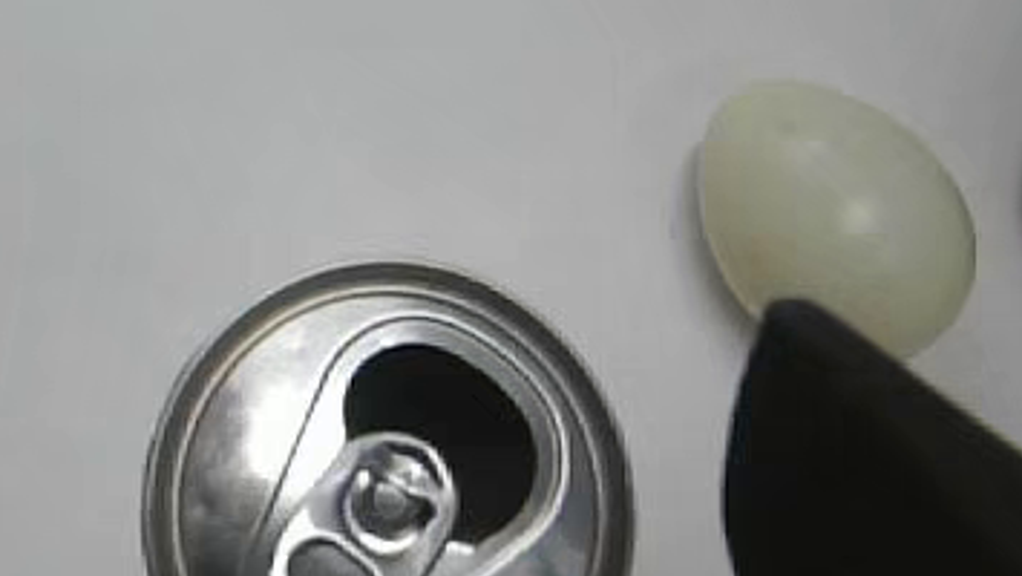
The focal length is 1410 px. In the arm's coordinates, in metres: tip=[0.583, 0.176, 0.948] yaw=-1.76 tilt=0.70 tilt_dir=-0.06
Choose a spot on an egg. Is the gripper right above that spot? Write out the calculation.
Egg: pixel (833, 208)
Going straight down, the gripper lands at: (397, 477)
Error right in the image ≈ 0.073 m
Error up in the image ≈ 0.042 m
Image right, in the arm's axes = (cos(yaw), sin(yaw)) = (cos(-1.76), sin(-1.76)) = (-0.188, -0.982)
Image up, in the arm's axes = (-sin(yaw), cos(yaw)) = (0.982, -0.188)
Move = error right · image right + error up · image up = 0.073 · (-0.188, -0.982) + 0.042 · (0.982, -0.188) = (0.028, -0.080) m
Goal = tip + move = (0.583, 0.176) + (0.028, -0.080) = (0.611, 0.096) m
Distance to move = √(0.028² + (-0.080)²) = 0.085 m
Lined up (within 0.02 m)? 0.085 ≥ 0.02, so no
